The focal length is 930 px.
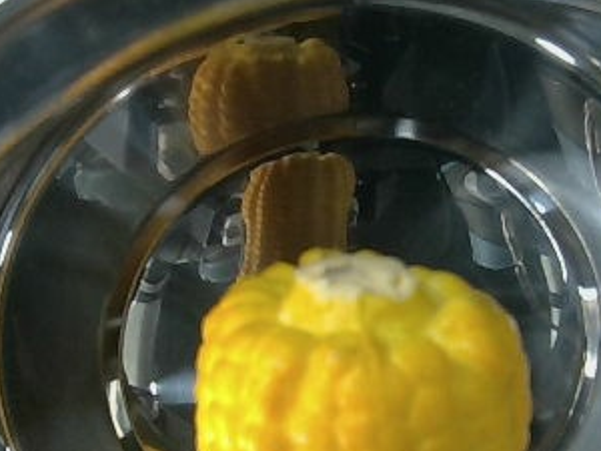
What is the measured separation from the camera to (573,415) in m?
0.262

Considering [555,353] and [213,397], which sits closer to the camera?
[213,397]

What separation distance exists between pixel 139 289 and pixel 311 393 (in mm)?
125

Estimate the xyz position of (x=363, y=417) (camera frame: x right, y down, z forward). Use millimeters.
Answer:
(8, 25, 122)

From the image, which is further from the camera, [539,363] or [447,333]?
[539,363]

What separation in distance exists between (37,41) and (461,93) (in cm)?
12.0

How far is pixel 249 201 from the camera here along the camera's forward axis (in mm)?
231

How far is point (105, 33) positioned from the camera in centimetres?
13.5

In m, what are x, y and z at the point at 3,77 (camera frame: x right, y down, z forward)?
(-0.043, -0.022, 0.134)

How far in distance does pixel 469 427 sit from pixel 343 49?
11.6cm

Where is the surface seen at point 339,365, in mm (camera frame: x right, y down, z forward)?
(5, 19, 124)

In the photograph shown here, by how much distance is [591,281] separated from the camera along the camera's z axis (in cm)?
24.9

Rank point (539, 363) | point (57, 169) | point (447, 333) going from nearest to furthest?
point (447, 333), point (57, 169), point (539, 363)

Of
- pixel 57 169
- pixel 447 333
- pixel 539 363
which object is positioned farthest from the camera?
pixel 539 363

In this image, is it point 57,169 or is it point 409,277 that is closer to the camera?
point 409,277

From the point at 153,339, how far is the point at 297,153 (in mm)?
66

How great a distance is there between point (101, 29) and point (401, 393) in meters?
0.067

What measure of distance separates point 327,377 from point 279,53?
114 millimetres

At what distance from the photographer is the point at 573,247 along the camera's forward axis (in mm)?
246

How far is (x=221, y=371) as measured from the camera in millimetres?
129

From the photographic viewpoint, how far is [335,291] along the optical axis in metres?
0.131

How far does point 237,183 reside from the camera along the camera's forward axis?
0.230 meters

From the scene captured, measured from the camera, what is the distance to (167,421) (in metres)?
0.257
